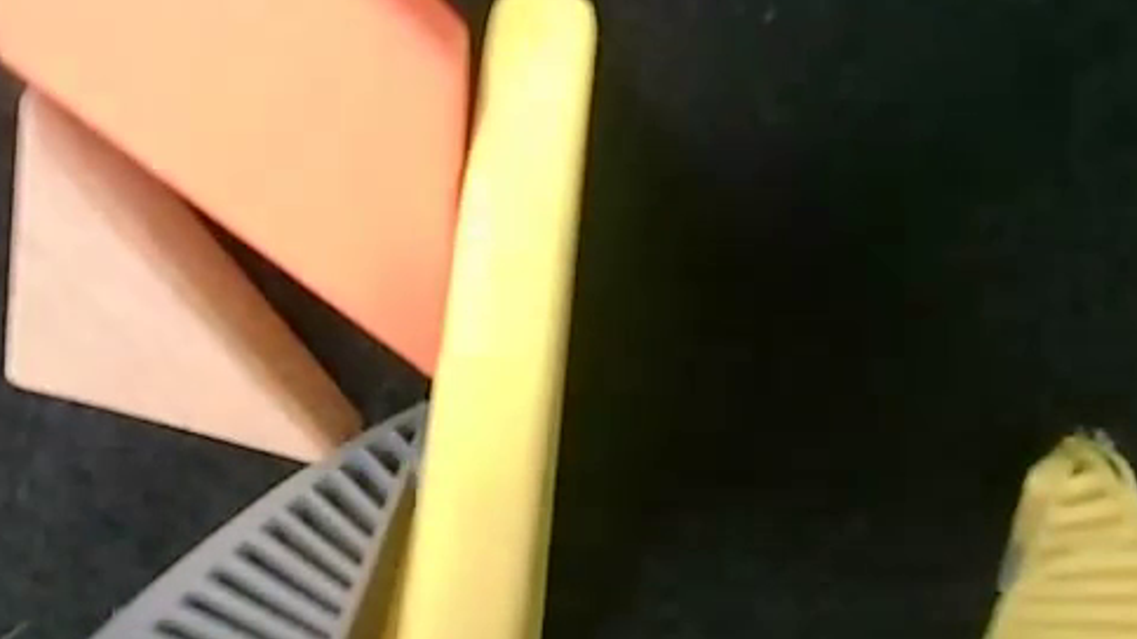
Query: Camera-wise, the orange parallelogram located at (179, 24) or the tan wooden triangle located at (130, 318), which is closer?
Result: The orange parallelogram is the nearer one.
